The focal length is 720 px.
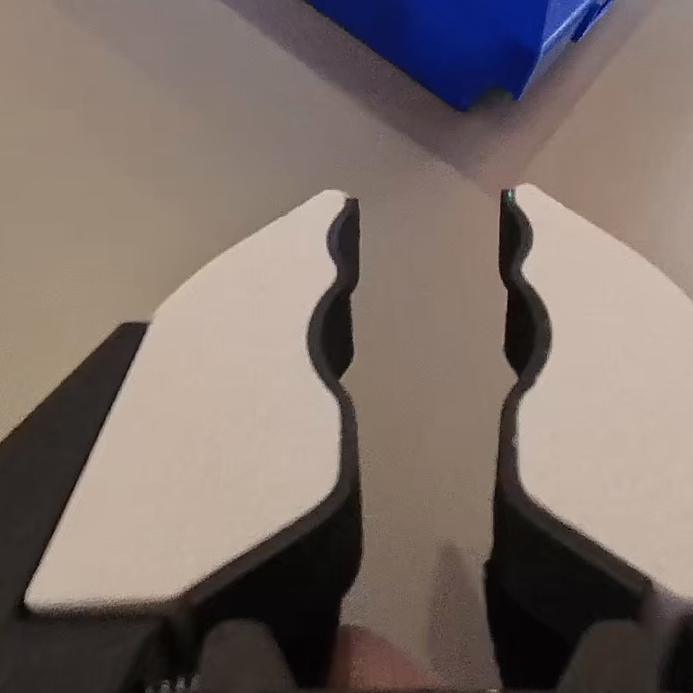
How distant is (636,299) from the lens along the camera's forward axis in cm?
9.3

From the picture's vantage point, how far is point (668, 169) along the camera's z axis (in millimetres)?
315

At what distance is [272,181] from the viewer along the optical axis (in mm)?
259

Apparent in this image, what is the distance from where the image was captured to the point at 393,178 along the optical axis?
10.73 inches

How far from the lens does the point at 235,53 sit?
0.929ft

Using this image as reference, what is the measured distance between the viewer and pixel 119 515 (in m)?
0.07

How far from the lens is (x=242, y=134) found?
0.27 m

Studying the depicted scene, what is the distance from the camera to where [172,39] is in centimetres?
27.8
